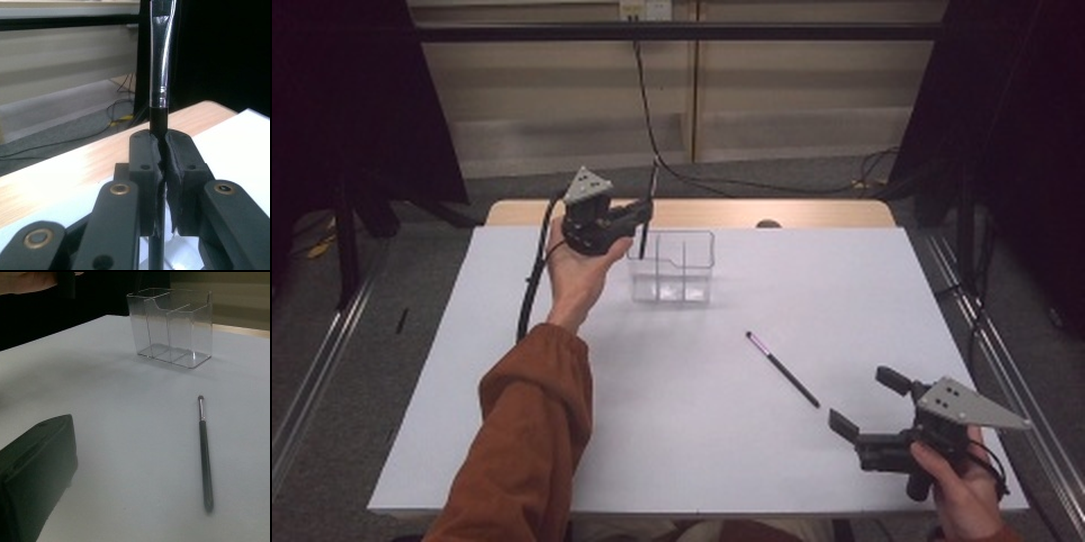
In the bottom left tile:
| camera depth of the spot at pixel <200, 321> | 0.336 m |
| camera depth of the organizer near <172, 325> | 0.345 m |
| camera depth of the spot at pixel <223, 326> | 0.566 m |
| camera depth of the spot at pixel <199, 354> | 0.361 m |
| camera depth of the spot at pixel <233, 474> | 0.196 m |
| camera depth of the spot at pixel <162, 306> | 0.389 m |
